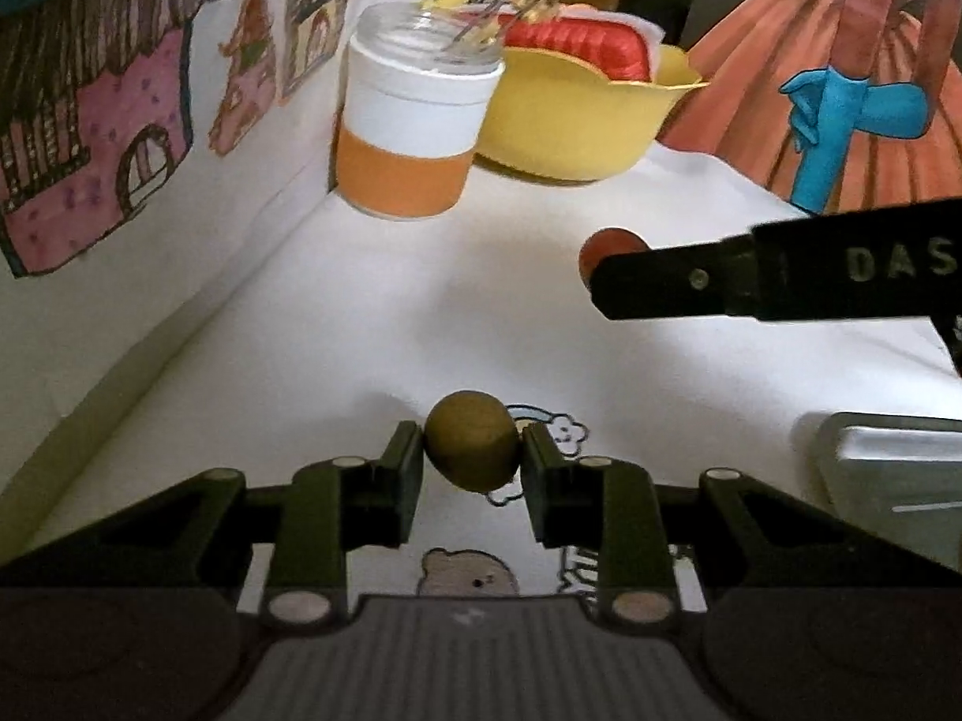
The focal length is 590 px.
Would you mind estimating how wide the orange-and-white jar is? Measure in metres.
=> 0.075 metres
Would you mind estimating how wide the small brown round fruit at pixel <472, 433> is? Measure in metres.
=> 0.024 metres
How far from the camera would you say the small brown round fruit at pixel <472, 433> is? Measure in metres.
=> 0.149 metres
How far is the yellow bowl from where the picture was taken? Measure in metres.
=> 0.353 metres
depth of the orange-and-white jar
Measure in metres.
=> 0.277 metres
